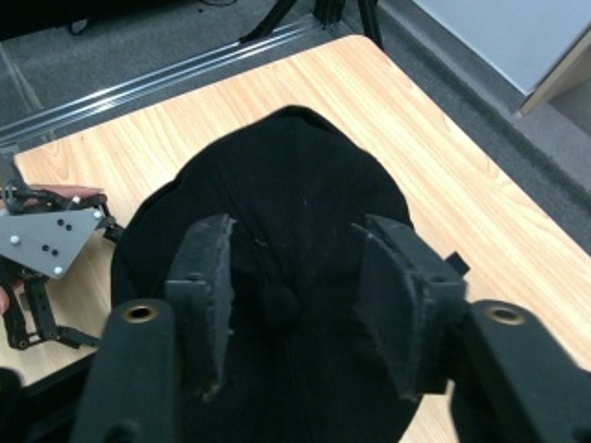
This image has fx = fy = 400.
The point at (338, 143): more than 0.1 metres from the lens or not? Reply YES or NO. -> YES
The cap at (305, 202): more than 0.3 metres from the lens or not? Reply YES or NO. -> NO
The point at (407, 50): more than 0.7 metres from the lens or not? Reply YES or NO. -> YES
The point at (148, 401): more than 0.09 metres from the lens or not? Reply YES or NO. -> NO
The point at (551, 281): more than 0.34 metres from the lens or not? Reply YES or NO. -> YES
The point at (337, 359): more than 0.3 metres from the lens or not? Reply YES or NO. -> NO
